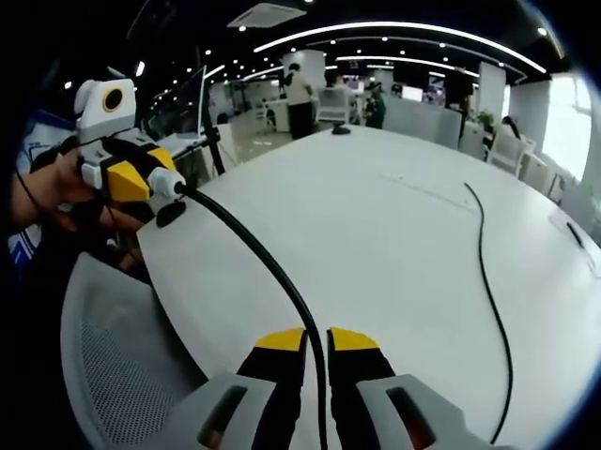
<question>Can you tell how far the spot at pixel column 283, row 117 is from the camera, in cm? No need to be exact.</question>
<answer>The spot at pixel column 283, row 117 sits about 368cm away.</answer>
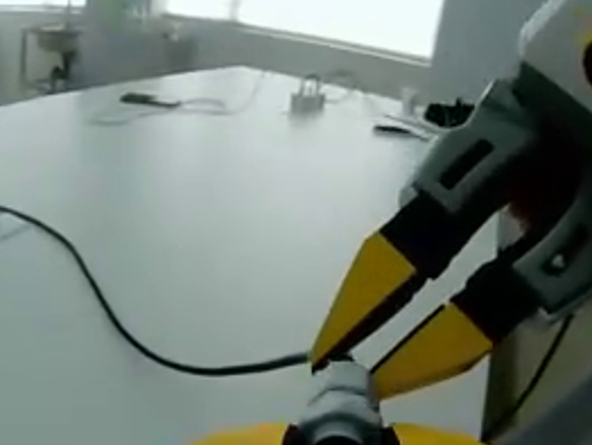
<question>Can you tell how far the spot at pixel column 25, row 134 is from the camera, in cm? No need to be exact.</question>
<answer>The spot at pixel column 25, row 134 sits about 90cm away.</answer>
